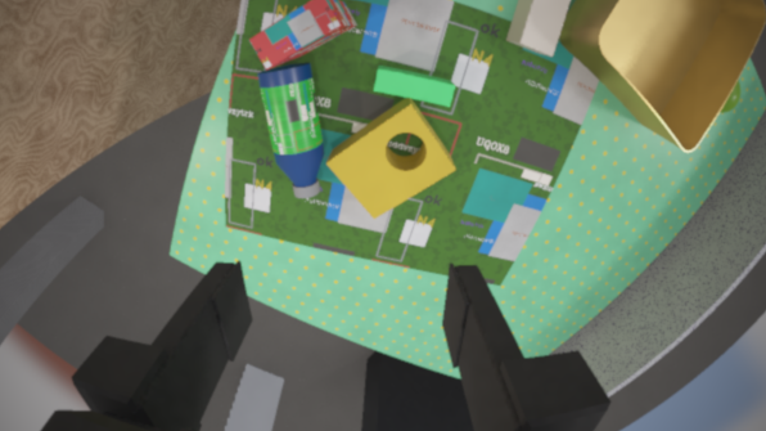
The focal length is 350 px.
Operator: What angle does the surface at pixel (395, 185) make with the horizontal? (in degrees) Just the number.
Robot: 0
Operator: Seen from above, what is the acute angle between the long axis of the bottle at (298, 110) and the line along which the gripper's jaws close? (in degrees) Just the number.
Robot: 84
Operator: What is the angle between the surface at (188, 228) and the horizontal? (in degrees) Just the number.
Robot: 0
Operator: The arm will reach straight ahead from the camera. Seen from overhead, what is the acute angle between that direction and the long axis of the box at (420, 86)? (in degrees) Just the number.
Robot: 82
